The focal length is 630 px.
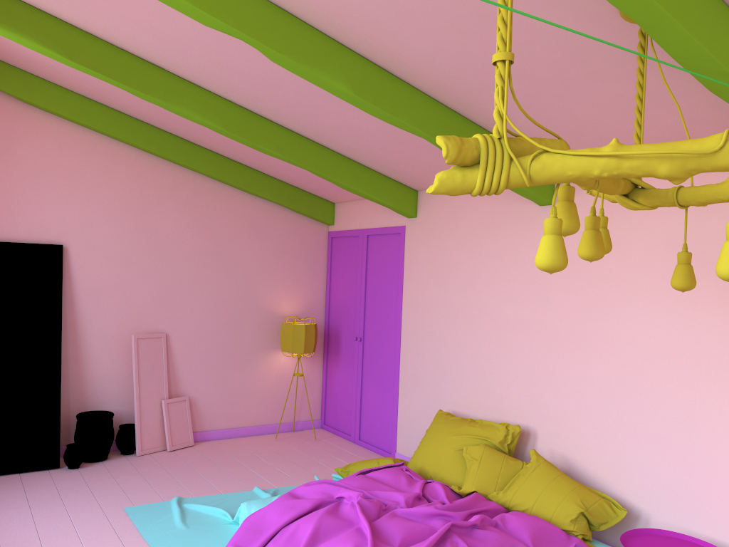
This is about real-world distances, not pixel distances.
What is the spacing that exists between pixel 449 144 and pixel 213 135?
17.0ft

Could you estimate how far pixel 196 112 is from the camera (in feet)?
17.7

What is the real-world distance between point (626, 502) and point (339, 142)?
3.80m

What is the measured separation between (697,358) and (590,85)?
1.91 meters

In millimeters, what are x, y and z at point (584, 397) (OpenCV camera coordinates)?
(1693, 901, 4866)

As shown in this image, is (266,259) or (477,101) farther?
(266,259)

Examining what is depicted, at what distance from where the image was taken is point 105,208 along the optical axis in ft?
22.2

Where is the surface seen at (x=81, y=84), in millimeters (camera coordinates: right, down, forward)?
(-2756, -1912, 6149)

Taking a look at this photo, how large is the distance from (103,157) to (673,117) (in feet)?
18.0

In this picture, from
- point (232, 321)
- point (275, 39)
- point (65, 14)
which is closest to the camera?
point (275, 39)

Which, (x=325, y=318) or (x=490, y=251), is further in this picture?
(x=325, y=318)

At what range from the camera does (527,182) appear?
1.93 m

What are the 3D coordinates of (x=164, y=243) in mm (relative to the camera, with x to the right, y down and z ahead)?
(-2255, -422, 7104)

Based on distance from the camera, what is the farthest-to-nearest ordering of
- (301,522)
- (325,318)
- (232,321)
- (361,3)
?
(325,318)
(232,321)
(301,522)
(361,3)

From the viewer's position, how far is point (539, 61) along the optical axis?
11.9ft

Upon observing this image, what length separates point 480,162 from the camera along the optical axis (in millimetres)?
1989

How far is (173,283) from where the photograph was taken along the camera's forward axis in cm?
717

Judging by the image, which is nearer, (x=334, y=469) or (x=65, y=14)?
(x=65, y=14)

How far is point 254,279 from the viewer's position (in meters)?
7.71

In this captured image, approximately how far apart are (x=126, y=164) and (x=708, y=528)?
6.25 meters

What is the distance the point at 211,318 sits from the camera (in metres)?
7.43

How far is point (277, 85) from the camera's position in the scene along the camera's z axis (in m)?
4.95

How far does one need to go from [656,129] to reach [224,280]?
16.5ft
